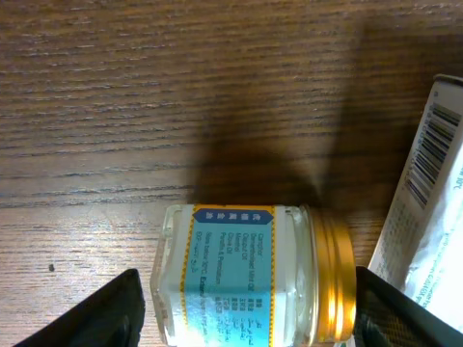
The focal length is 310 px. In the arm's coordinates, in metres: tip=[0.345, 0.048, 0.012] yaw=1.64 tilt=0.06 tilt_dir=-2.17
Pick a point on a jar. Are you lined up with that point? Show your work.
Jar: pixel (253, 280)
Where the gripper would land: (246, 285)
Gap right in the image: about 0.002 m
Gap up in the image: about 0.015 m
Image right, in the arm's axes = (cos(yaw), sin(yaw)) = (cos(1.64), sin(1.64)) = (-0.069, 0.998)
Image up, in the arm's axes = (-sin(yaw), cos(yaw)) = (-0.998, -0.069)
Move = gap right * image right + gap up * image up = 0.002 * (-0.069, 0.998) + 0.015 * (-0.998, -0.069) = (-0.015, 0.001) m
Target = tip + move = (0.345, 0.048) + (-0.015, 0.001) = (0.330, 0.049) m
Distance to move = sqrt((-0.015)^2 + 0.001^2) = 0.015 m
Lined up (within 0.02 m)? 0.015 < 0.02, so yes
